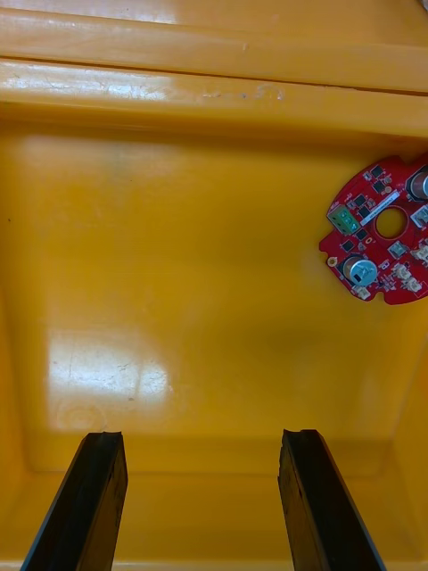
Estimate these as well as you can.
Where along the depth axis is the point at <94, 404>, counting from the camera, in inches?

about 10.5 in

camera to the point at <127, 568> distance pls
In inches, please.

about 9.4 in

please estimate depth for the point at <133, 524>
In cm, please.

about 26.1 cm

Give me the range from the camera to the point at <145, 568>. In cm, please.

about 24.1 cm

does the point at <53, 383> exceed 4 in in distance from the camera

yep

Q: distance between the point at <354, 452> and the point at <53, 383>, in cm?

about 25.1 cm

